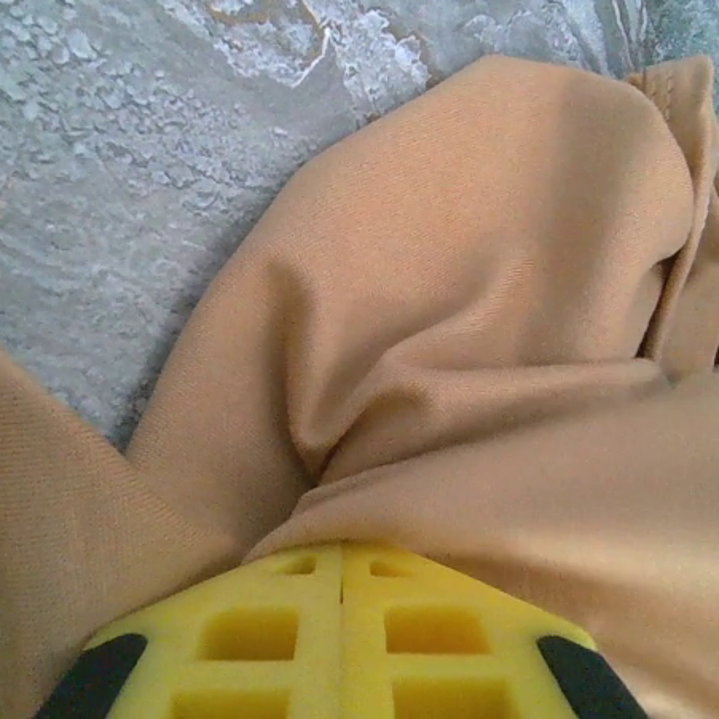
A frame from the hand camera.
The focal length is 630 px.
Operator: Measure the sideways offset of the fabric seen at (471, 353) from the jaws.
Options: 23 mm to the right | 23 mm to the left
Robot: 23 mm to the right
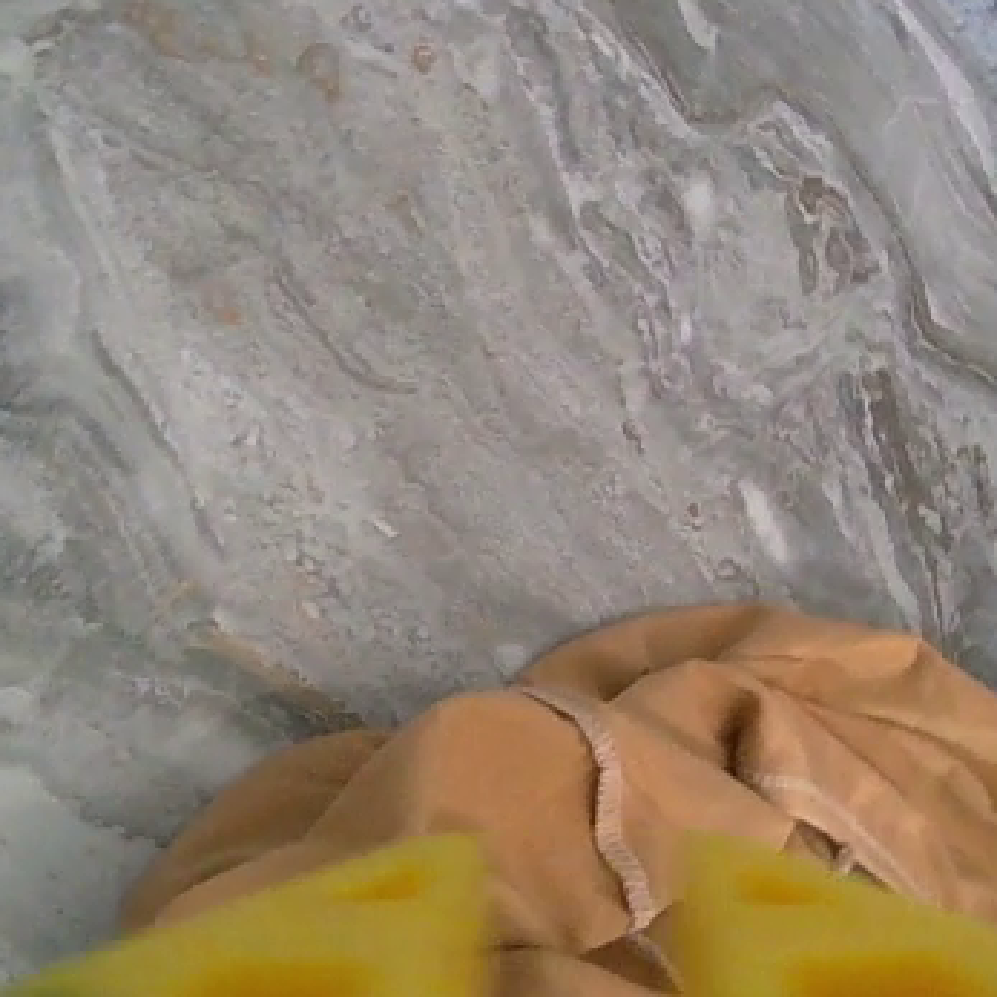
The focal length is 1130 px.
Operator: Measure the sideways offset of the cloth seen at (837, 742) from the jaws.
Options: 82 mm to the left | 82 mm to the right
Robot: 82 mm to the right
